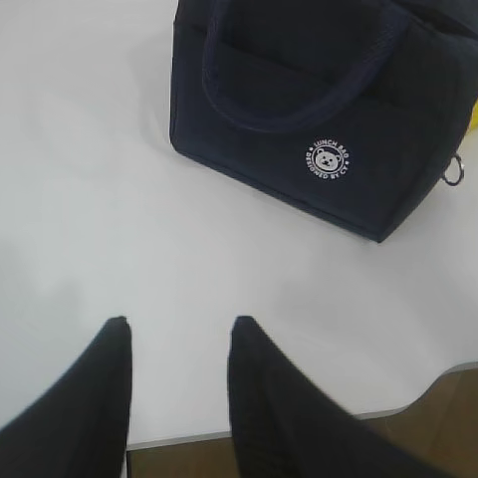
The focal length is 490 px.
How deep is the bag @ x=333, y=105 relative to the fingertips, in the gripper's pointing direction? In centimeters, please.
25.7
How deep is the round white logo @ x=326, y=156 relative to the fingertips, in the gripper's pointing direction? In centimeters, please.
29.1
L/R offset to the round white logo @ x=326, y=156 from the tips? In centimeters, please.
12.1 to the right
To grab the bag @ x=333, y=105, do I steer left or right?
right
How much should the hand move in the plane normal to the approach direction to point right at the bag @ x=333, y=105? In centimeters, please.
11.1 to the right / 2.9 up
